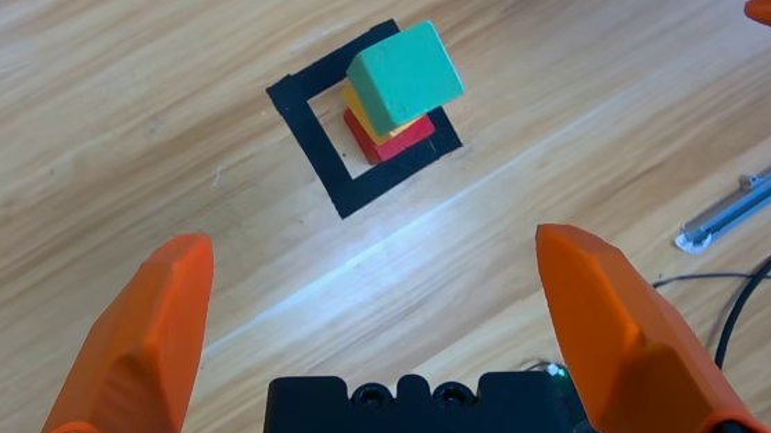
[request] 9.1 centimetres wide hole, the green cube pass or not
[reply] yes
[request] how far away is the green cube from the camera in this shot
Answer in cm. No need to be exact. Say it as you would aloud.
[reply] twenty-six centimetres
